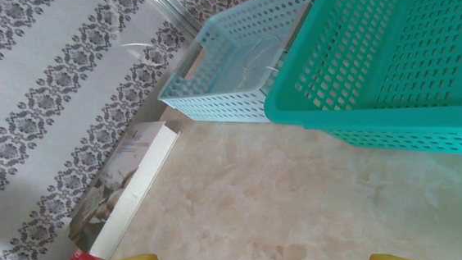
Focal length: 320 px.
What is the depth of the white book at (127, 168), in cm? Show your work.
Actual size ≈ 26.4 cm
Edge pixels: (83, 250), (154, 122)
Size in pixels = √((154 − 83)² + (250 − 122)²) = 146 px
Depth = focal length × actual size / size in pixels = 320 × 26.4 / 146 = 57.9 cm
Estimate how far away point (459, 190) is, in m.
0.258
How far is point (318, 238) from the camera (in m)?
0.318
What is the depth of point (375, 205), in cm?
29.8
